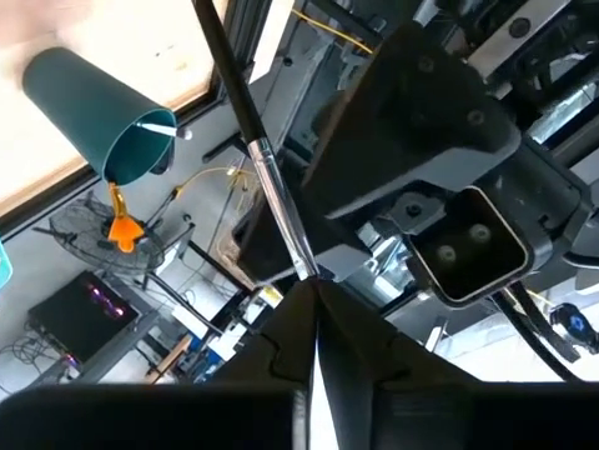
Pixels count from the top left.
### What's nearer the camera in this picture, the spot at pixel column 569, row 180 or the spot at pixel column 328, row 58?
The nearer one is the spot at pixel column 569, row 180.

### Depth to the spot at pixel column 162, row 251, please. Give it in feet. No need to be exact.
About 7 ft from the camera.

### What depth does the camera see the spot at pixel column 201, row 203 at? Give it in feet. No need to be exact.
About 12 ft from the camera.

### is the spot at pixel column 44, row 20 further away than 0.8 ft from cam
yes

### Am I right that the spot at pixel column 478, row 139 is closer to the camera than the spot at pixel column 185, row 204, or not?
yes

